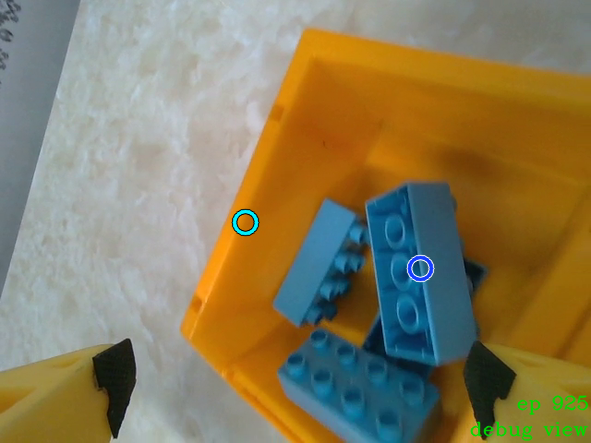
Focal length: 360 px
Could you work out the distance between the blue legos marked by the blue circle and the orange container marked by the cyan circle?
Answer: 7.2 cm
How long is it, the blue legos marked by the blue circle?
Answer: 6.6 cm
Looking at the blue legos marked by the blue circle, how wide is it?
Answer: 3.4 cm
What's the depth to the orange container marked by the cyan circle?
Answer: 15.2 cm
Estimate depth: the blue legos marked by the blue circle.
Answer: 13.3 cm
